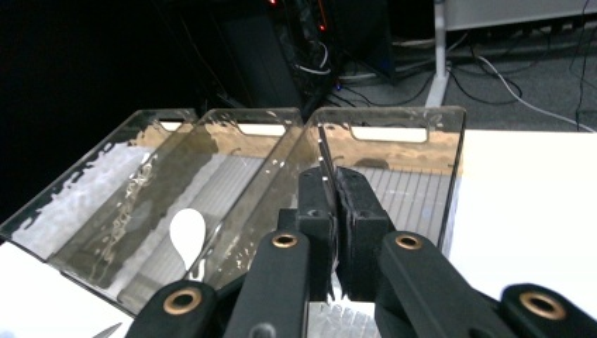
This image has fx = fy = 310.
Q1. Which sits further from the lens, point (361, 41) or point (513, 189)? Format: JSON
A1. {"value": "point (361, 41)"}

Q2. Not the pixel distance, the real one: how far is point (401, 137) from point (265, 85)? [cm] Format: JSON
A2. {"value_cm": 127.0}

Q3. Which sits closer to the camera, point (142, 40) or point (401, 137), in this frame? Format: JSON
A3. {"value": "point (401, 137)"}

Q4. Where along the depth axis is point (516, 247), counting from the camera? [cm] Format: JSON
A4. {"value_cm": 25.0}

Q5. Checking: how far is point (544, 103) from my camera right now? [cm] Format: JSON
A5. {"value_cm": 117.1}

